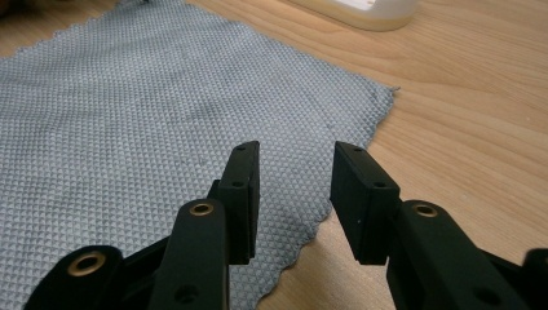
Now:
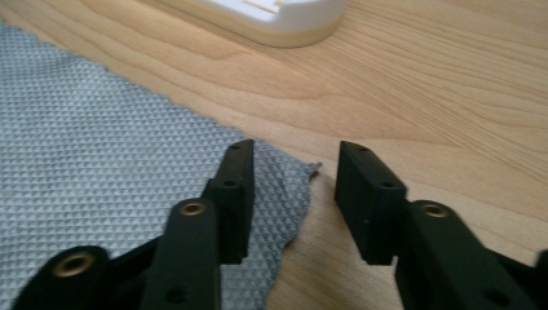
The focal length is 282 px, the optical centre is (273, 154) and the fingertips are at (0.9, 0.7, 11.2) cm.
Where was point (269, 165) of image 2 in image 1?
[366, 86]
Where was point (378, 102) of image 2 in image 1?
[436, 65]
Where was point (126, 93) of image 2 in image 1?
[268, 43]
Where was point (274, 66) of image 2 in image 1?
[365, 40]
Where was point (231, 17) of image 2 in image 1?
[338, 8]
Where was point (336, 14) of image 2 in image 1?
[410, 11]
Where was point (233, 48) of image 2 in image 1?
[336, 28]
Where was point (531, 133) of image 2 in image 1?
[547, 92]
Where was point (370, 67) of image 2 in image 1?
[431, 46]
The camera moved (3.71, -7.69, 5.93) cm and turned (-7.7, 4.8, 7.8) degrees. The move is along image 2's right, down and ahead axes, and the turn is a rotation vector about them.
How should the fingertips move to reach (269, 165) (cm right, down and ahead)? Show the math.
In image 1: (366, 86)
Lens distortion: small
Without the rotation = (366, 86) rotated by (7.7, -4.8, -7.8) degrees = (331, 36)
Parallax in y = 36 - 165 = -129 px
Pixels from centre = 36 - 154 = -118 px
Depth = (focal length * move down - pixels from centre * move ahead) / parallax = (282 * (-7.69) - (-118) * 5.93) / (-129) = (-2168.58 - (-699.74)) / (-129) = -1468.84 / (-129) = 11.4 cm
Right of the camera = (x - centre x) * depth / focal length = (269 - 273) * 11.4 / 282 = -0.2 cm
Down from the camera = (y - centre y) * depth / focal length = (165 - 154) * 11.4 / 282 = 0.4 cm
Offset = (right, down, depth) - fingertips = (-0.2, 0.4, 11.4) - (0.9, 0.7, 11.2) = (-1.1, -0.3, 0.2) cm
Between the fingers? yes
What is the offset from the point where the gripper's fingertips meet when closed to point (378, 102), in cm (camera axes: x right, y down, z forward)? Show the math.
In image 1: (436, 65)
Lens distortion: small
Without the rotation = (436, 65) rotated by (7.7, -4.8, -7.8) degrees = (398, 6)
Parallax in y = 6 - 102 = -96 px
Pixels from centre = 6 - 154 = -148 px
Depth = (focal length * move down - pixels from centre * move ahead) / parallax = (282 * (-7.69) - (-148) * 5.93) / (-96) = (-2168.58 - (-877.64)) / (-96) = -1290.94 / (-96) = 13.4 cm
Right of the camera = (x - centre x) * depth / focal length = (378 - 273) * 13.4 / 282 = 5.0 cm
Down from the camera = (y - centre y) * depth / focal length = (102 - 154) * 13.4 / 282 = -2.5 cm
Offset = (right, down, depth) - fingertips = (5.0, -2.5, 13.4) - (0.9, 0.7, 11.2) = (4.1, -3.2, 2.2) cm
Between the fingers? no
